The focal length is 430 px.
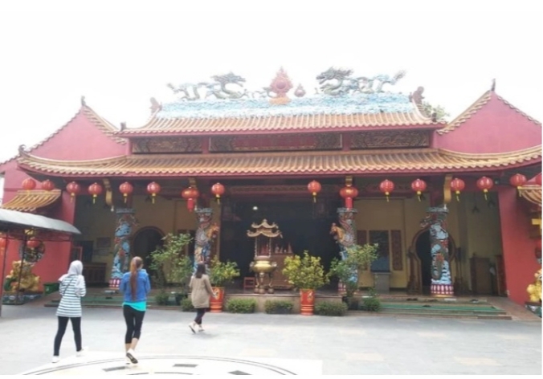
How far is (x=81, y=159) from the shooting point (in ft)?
49.5

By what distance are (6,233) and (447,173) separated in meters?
11.1

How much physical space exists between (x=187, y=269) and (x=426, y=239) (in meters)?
8.05

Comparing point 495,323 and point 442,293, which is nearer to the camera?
point 495,323

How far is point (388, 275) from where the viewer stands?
45.2 feet

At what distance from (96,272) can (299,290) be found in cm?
792

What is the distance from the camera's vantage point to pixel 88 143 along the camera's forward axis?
15289 millimetres

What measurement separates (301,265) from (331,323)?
2.16 metres

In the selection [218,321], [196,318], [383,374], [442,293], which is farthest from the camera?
[442,293]

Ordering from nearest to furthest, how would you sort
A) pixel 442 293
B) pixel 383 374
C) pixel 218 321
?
pixel 383 374, pixel 218 321, pixel 442 293

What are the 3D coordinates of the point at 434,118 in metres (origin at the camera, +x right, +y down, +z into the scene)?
(4.82, -2.10, 12.60)

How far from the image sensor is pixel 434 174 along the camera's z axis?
11.1 metres

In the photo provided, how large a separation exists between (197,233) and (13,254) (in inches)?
244

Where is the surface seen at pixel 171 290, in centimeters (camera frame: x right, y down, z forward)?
(-296, 299, 1266)

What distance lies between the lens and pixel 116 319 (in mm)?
9289

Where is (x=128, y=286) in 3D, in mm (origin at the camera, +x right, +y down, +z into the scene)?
(-1799, 1215, 5363)

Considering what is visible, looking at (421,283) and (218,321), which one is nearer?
(218,321)

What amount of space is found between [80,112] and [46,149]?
5.85 feet

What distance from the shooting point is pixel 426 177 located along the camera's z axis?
1173 centimetres

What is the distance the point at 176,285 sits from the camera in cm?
1427

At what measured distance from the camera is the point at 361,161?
480 inches

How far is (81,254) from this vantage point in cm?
1445
